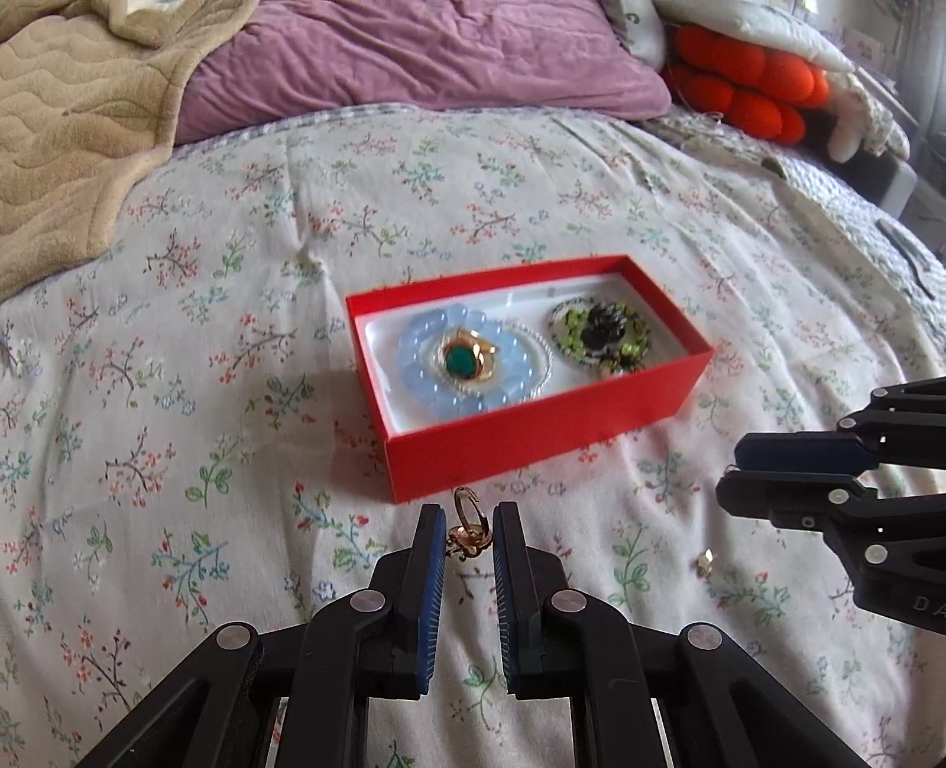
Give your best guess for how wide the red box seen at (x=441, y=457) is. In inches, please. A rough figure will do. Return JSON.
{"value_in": 4}
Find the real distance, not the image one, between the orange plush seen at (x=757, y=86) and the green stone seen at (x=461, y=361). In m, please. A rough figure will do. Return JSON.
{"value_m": 0.89}
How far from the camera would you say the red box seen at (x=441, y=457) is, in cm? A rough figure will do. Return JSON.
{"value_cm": 19}
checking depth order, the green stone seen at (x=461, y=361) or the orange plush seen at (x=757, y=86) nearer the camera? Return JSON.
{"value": "green stone"}
